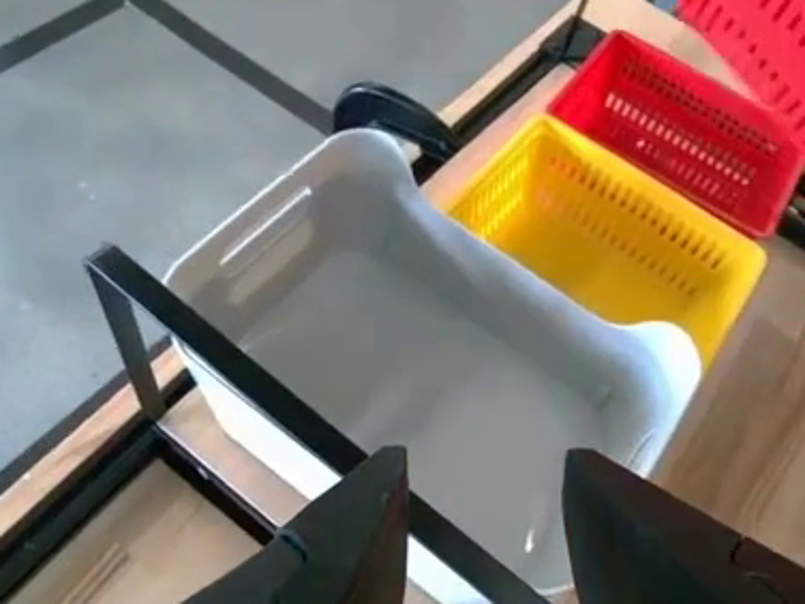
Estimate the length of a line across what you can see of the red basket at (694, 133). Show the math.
Real size ≈ 16.3 cm
Opposite edges: (583, 67), (792, 194)
Apparent size = √((792 - 583)² + (194 - 67)²) = 245 px
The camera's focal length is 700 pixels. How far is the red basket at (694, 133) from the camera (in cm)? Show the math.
Distance = focal length · real size / apparent size = 700 · 16.3 / 245 = 46.6 cm
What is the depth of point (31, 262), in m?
1.372
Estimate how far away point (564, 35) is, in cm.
58.4
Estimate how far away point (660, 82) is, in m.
0.491
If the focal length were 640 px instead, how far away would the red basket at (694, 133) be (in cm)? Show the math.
Distance = focal length · real size / apparent size = 640 · 16.3 / 245 = 42.6 cm
